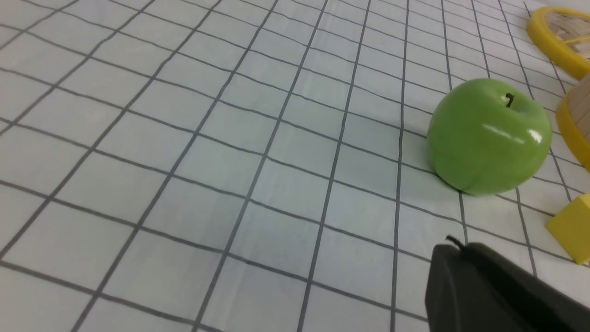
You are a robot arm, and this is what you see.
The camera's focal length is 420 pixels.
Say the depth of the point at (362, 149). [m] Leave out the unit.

0.307

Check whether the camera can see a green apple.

yes

